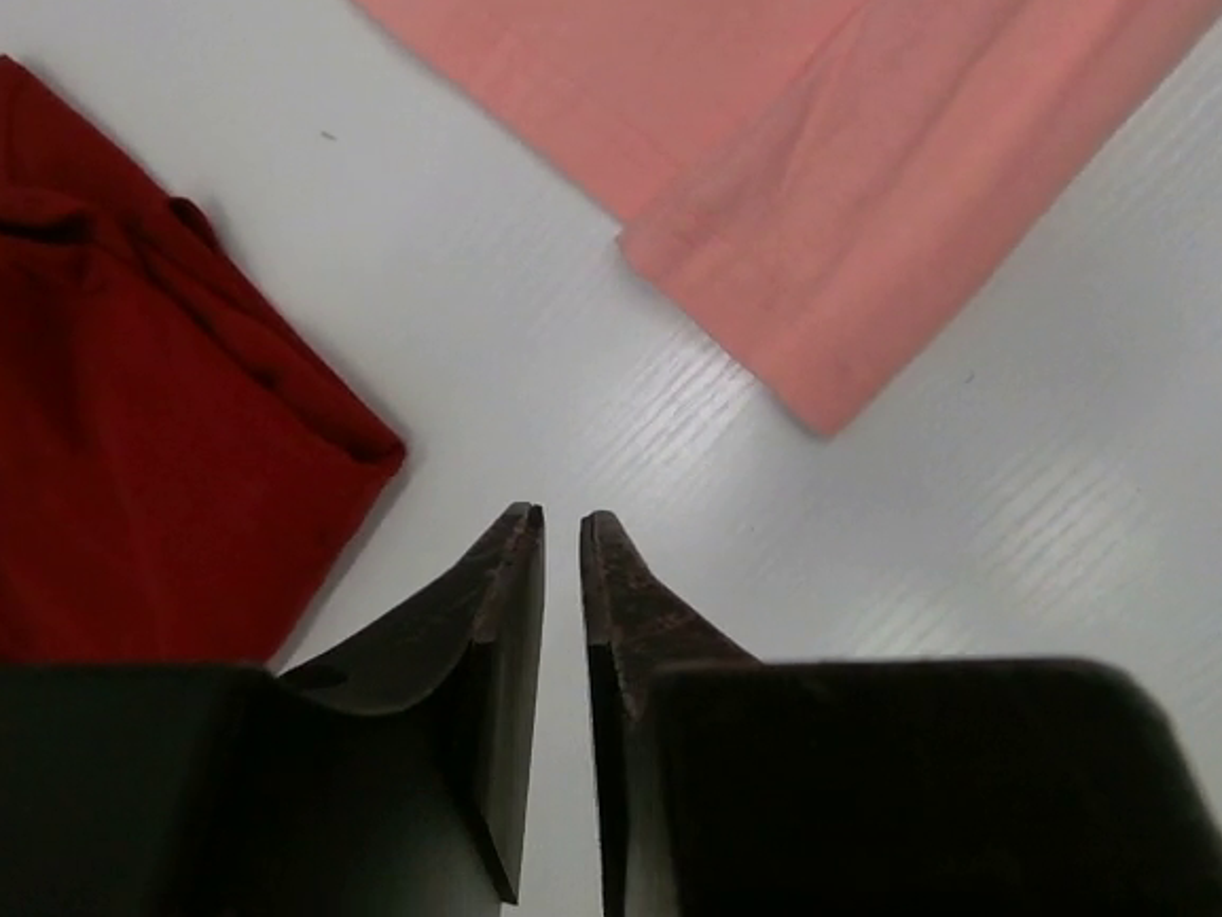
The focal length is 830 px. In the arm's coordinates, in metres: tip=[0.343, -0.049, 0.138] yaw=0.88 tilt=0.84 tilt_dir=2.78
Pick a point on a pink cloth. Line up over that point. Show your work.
Pink cloth: at (827, 109)
Where the gripper would land: (708, 439)
Error right in the picture ≈ 0.035 m
Error up in the picture ≈ 0.097 m
Picture right, in the arm's axes = (cos(yaw), sin(yaw)) = (cos(0.88), sin(0.88)) = (0.637, 0.771)
Picture up, in the arm's axes = (-sin(yaw), cos(yaw)) = (-0.771, 0.637)
Move = error right * picture right + error up * picture up = 0.035 * (0.637, 0.771) + 0.097 * (-0.771, 0.637) = (-0.052, 0.089) m
New position = tip + move = (0.343, -0.049) + (-0.052, 0.089) = (0.291, 0.040) m
Length of the move = sqrt((-0.052)^2 + 0.089^2) = 0.103 m
Lined up to begin with (within 0.02 m)? 0.103 >= 0.02, so no
